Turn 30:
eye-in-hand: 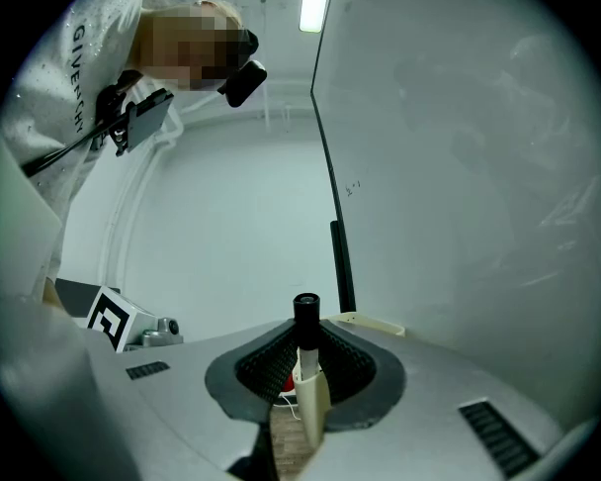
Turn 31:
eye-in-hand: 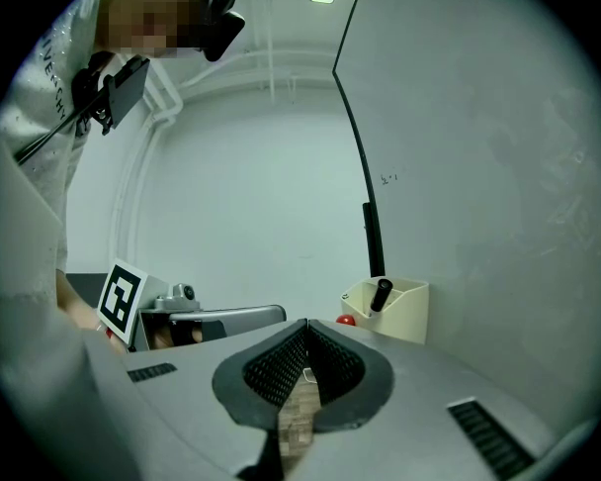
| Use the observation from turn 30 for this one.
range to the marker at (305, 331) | 0.098 m |
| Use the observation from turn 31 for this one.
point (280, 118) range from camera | 1.676 m |
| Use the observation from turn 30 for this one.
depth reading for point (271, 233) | 1.521 m |
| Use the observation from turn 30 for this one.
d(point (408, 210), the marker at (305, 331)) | 0.134 m |
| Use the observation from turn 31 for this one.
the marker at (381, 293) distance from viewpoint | 0.143 m |
